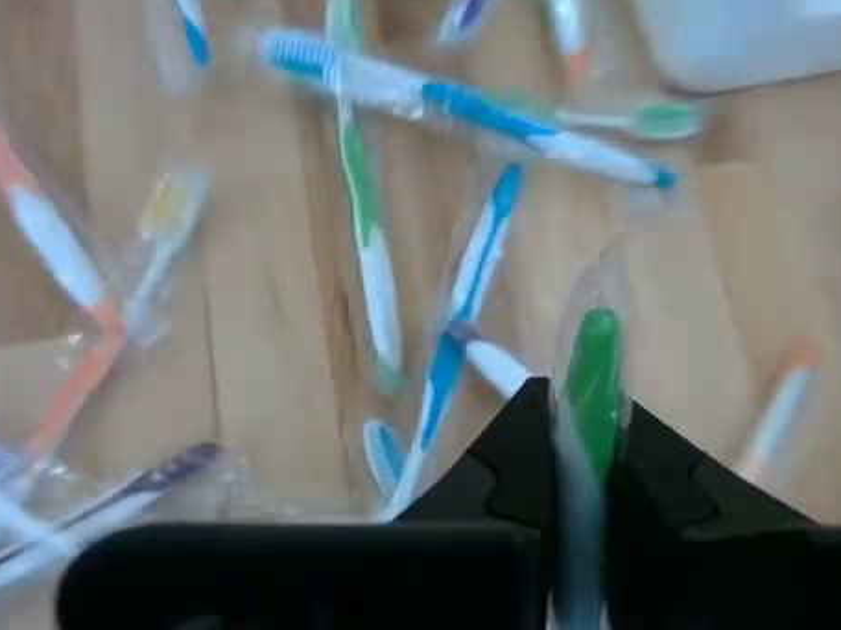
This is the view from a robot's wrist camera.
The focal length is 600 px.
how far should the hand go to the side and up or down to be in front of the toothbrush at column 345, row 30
Needs 8.5 cm to the left and 7.6 cm up to point at the toothbrush at column 345, row 30.
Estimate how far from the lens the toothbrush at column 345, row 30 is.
I'd estimate 26.5 cm.
